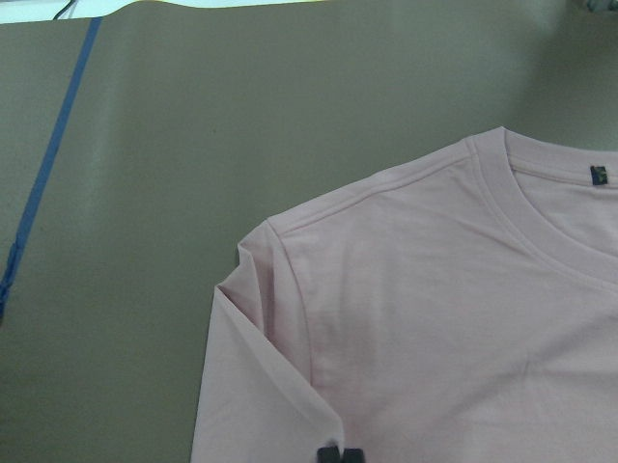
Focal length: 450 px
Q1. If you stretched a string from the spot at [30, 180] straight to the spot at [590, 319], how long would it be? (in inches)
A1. Somewhere around 14.3 in.

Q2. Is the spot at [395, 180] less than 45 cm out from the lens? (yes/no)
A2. yes

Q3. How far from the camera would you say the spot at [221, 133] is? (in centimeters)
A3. Roughly 30.9 cm from the viewpoint.

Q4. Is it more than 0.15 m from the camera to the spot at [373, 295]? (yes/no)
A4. yes

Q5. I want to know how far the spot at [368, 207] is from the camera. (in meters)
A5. 0.271 m, roughly.

